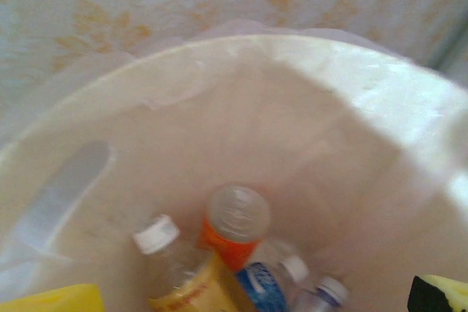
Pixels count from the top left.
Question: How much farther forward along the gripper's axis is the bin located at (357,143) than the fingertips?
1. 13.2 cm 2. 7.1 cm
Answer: 1. 13.2 cm

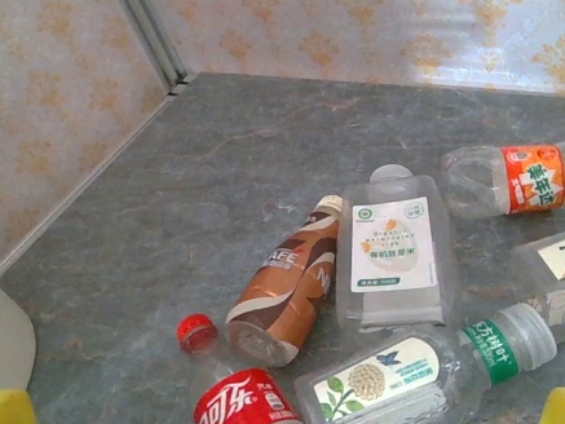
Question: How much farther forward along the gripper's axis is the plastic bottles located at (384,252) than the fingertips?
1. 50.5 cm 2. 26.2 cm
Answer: 2. 26.2 cm

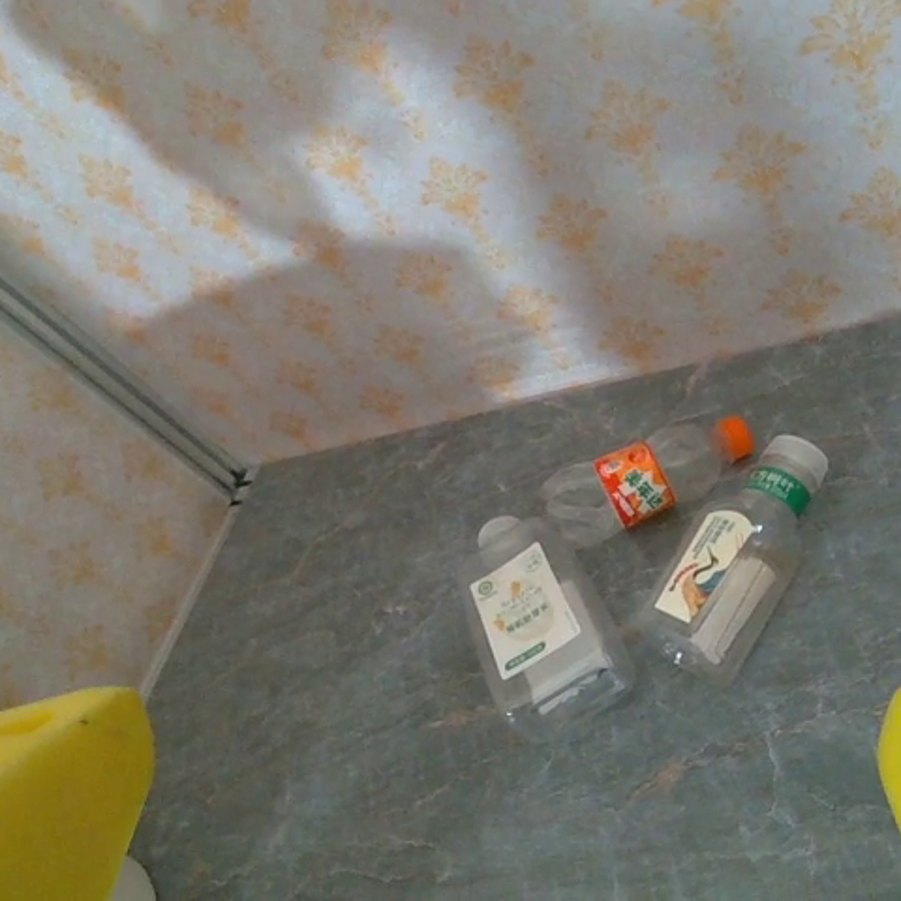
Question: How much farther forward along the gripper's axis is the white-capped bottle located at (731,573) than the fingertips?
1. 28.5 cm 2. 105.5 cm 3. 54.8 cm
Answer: 1. 28.5 cm

